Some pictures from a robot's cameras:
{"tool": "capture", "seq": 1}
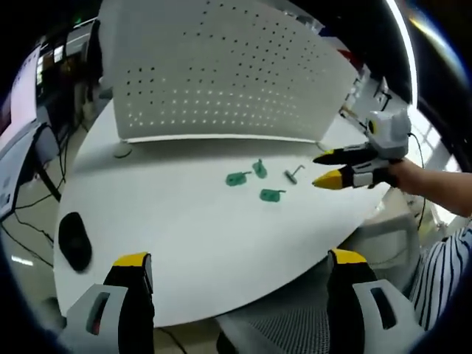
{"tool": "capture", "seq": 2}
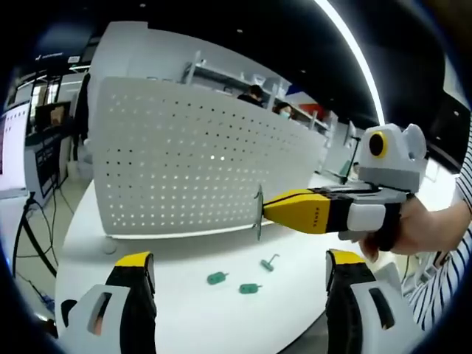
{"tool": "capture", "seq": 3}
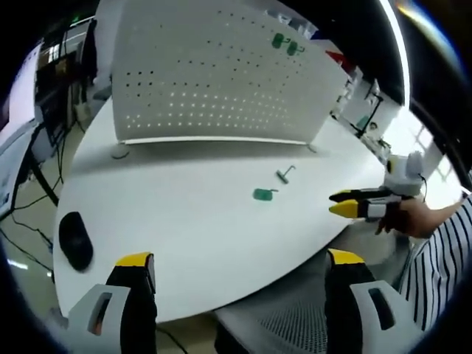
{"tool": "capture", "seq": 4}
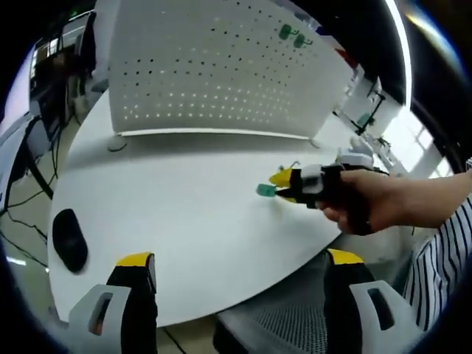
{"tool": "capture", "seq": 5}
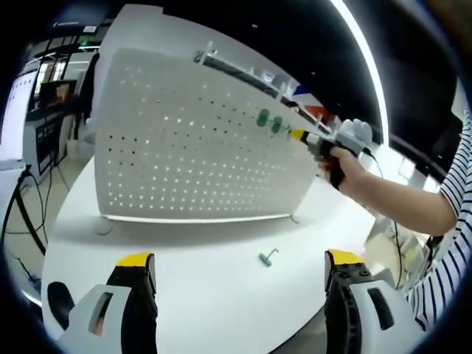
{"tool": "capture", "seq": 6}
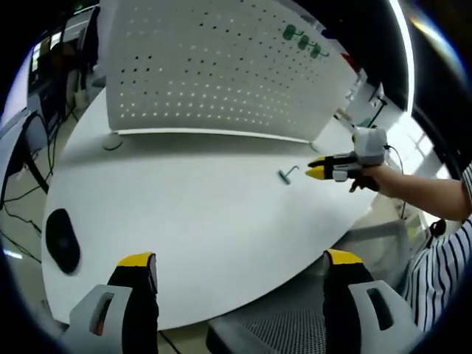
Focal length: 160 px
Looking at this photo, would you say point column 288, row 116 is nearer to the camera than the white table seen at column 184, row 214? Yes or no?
no
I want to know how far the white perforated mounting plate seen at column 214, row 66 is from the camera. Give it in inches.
9.9 in
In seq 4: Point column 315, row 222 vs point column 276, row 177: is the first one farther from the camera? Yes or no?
yes
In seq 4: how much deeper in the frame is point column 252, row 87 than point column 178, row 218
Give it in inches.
4.3 in
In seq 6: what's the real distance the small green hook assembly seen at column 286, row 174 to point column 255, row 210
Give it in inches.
5.7 in
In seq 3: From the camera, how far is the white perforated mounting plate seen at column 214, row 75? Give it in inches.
11.2 in
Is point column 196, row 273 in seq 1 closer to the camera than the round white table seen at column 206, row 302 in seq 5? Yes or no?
yes
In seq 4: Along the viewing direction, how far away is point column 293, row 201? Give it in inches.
11.2 in
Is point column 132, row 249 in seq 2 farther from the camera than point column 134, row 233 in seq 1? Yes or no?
yes
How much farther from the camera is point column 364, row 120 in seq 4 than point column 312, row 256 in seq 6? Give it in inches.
51.7 in
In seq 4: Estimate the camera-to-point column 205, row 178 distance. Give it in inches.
11.6 in
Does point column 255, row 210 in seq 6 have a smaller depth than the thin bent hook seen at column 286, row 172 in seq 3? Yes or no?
yes
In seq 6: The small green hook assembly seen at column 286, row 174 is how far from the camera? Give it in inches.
14.9 in
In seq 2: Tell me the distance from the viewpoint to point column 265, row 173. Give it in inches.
17.9 in
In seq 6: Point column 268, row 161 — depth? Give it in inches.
16.0 in
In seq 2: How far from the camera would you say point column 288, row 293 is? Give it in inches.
11.6 in
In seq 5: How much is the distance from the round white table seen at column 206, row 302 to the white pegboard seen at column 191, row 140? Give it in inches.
12.5 in
